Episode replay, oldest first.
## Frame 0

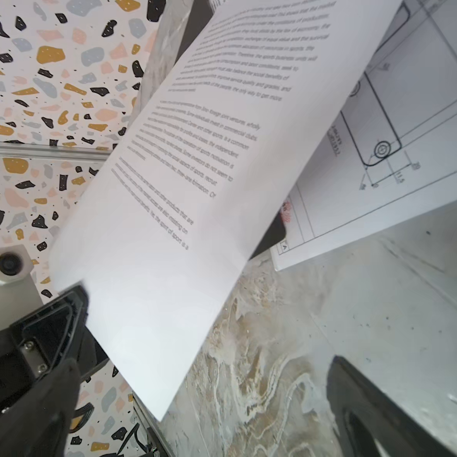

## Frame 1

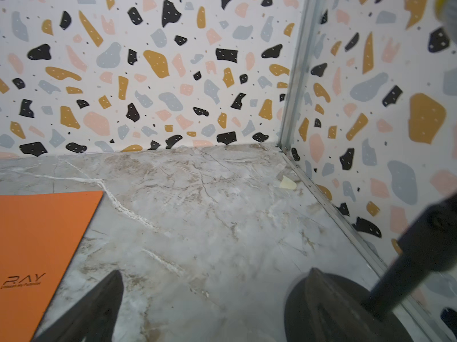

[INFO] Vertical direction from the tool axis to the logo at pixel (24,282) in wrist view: Down.
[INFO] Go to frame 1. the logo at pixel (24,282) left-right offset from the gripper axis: 8.8 in left.
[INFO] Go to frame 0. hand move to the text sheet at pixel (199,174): 0.0 in left, 1.5 in up and 3.9 in forward.
